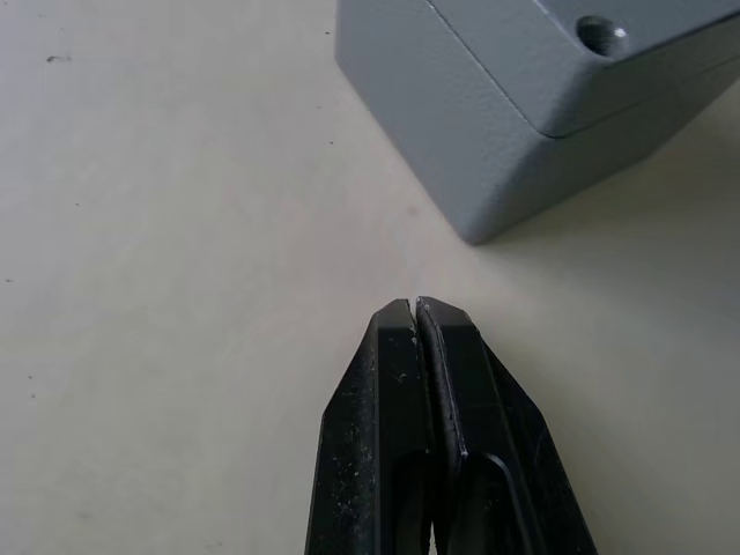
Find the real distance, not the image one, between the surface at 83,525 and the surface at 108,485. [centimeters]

Around 0.7 cm.

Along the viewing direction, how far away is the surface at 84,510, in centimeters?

Estimated at 8.6 cm.

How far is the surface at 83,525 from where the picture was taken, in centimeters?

It's about 8.5 cm away.

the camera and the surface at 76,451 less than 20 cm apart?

Yes

